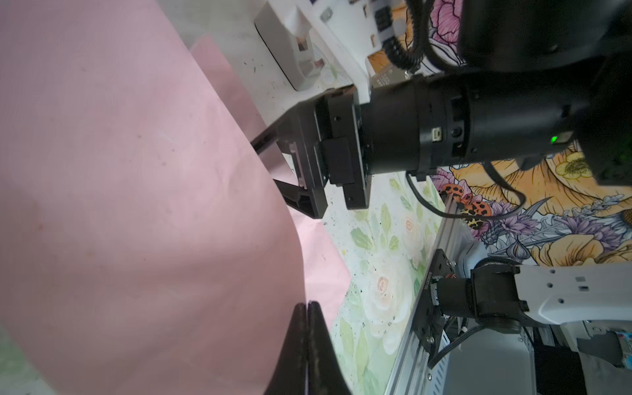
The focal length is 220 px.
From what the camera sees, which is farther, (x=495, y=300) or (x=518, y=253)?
(x=518, y=253)

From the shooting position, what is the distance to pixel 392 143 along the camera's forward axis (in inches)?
5.39

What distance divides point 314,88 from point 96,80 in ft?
1.093

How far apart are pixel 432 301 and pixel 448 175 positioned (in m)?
0.357

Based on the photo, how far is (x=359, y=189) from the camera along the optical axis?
0.132 m

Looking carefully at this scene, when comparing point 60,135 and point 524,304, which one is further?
point 524,304

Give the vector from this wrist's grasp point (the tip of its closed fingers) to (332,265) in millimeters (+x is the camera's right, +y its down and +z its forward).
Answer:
(24, 17, 119)

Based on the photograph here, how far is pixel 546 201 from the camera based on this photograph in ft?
1.722

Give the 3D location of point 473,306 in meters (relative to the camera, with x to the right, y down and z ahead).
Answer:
(0.277, 0.182, 0.371)

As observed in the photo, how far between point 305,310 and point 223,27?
34.6 cm

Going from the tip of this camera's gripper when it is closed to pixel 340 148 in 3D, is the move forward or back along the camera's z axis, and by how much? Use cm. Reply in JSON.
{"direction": "forward", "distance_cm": 3.0}

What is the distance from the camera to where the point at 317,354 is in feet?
0.219

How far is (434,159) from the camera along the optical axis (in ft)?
0.452

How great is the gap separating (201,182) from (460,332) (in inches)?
22.75

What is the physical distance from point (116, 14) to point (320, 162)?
0.108 metres

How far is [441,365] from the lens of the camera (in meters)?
0.394

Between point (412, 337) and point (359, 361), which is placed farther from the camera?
point (412, 337)

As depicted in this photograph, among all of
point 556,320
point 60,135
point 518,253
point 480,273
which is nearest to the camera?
point 60,135

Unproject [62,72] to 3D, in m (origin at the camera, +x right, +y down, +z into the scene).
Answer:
(-0.099, -0.044, 0.089)

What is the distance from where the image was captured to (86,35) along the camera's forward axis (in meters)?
0.090

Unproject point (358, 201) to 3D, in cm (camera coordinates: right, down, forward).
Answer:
(3.1, 0.6, 13.6)

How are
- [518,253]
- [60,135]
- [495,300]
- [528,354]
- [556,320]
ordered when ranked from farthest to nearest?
1. [528,354]
2. [518,253]
3. [495,300]
4. [556,320]
5. [60,135]

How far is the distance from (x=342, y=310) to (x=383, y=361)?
0.102 m

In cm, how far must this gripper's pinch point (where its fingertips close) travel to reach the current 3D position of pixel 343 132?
8.6

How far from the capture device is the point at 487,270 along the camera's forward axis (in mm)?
359

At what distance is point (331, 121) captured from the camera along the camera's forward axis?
119mm

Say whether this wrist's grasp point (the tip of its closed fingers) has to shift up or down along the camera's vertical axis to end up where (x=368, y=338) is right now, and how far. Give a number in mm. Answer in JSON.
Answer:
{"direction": "down", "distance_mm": 145}
